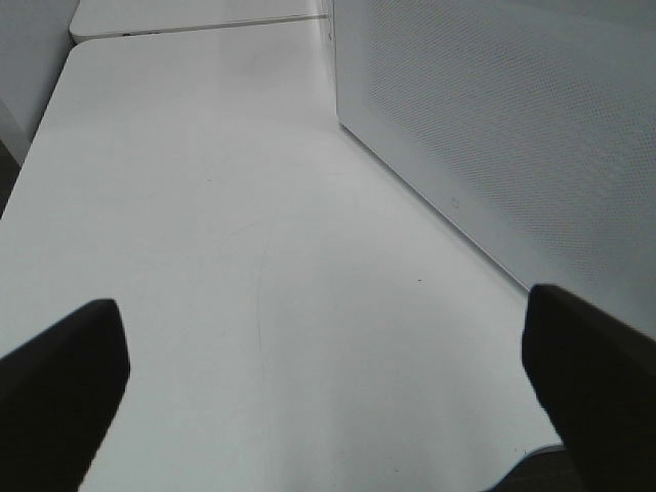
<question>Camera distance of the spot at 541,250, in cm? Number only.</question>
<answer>37.5</answer>
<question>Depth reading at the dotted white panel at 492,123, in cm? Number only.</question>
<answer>35.7</answer>
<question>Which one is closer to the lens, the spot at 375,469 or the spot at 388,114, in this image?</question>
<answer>spot at 375,469</answer>
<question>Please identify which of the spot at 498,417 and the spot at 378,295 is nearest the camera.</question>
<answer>spot at 498,417</answer>
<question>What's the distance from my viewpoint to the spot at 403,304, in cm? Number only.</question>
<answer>41.5</answer>
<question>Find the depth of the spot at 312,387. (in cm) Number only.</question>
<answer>37.4</answer>
